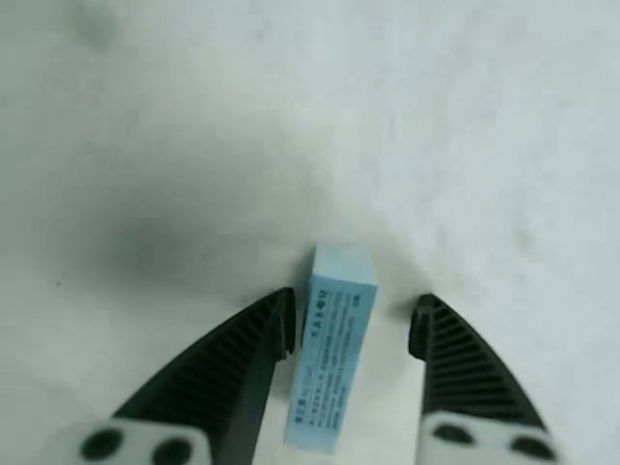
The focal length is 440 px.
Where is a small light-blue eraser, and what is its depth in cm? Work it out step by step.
Position in the image: (343, 283)
Opposite edges: (303, 342), (360, 351)
Apparent size = √((360 − 303)² + (351 − 342)²) = 58 px
Physical size ≈ 1.5 cm
Distance = focal length × physical size / apparent size = 440 × 1.5 / 58 = 11.4 cm
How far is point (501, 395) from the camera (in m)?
0.088
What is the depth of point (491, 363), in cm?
9.6
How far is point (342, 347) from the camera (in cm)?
11.5
